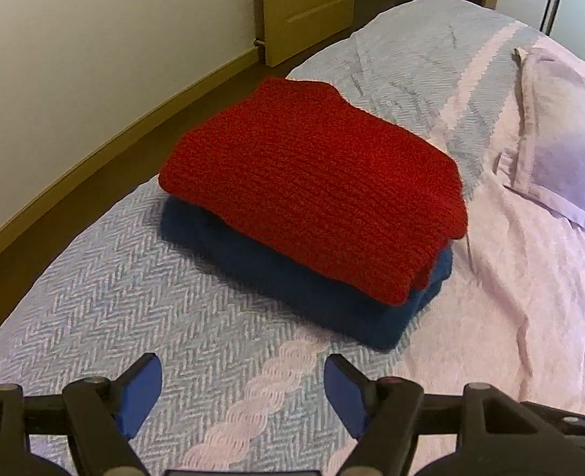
What depth would a depth sensor at the camera report for the spot at (x=514, y=166)? -> ~57.5cm.
What depth would a depth sensor at the camera report for the spot at (x=527, y=122)? -> ~62.2cm.
What depth would a depth sensor at the camera report for the spot at (x=137, y=352)? -> ~36.5cm.
What depth would a depth sensor at the camera report for the spot at (x=133, y=28)? -> ~120.6cm.
